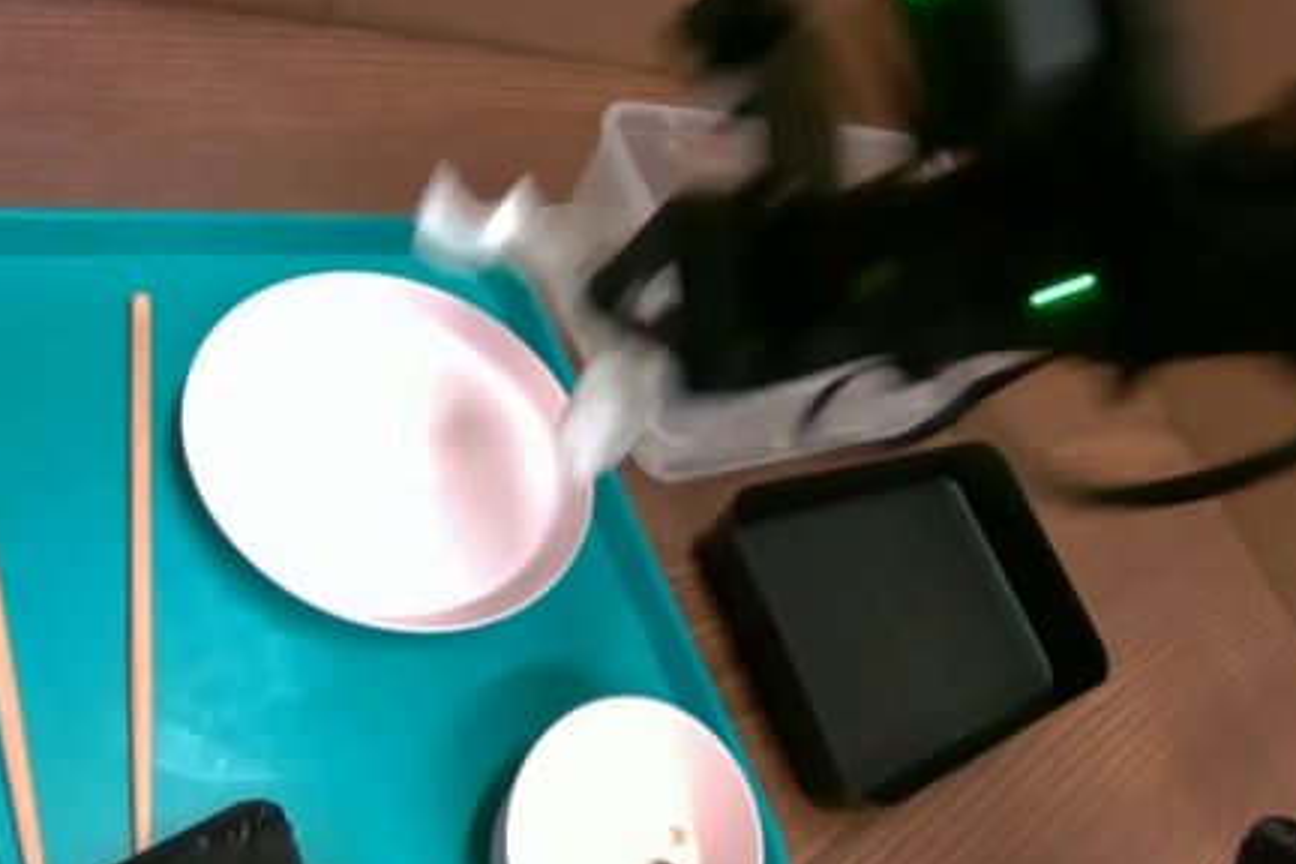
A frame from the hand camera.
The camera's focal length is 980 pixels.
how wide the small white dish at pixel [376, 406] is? 7.2 in.
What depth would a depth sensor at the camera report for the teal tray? 15.8 in.
